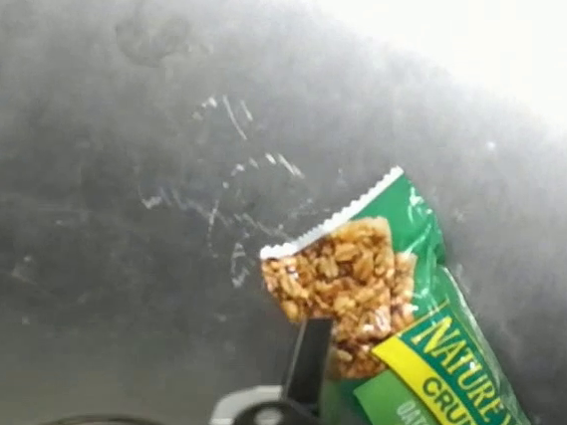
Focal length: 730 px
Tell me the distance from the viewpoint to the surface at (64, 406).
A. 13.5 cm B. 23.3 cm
B.

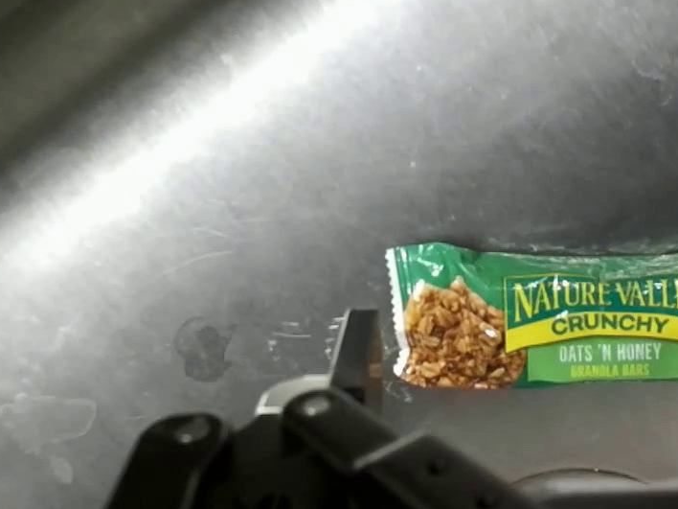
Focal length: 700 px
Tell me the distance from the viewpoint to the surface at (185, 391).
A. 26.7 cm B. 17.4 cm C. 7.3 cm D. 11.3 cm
A.

